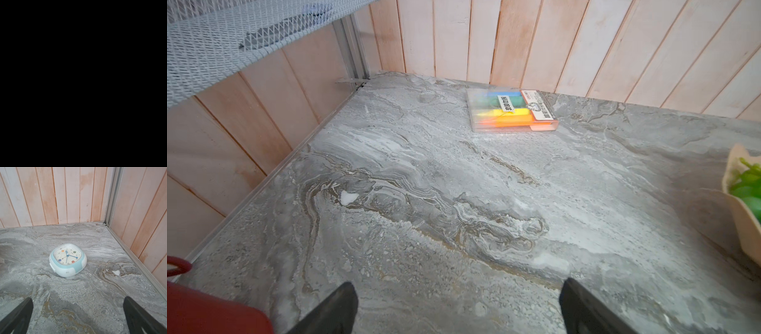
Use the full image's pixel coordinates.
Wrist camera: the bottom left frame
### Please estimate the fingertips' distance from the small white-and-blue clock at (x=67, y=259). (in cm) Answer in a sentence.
The distance separating the small white-and-blue clock at (x=67, y=259) from the fingertips is 16.3 cm.

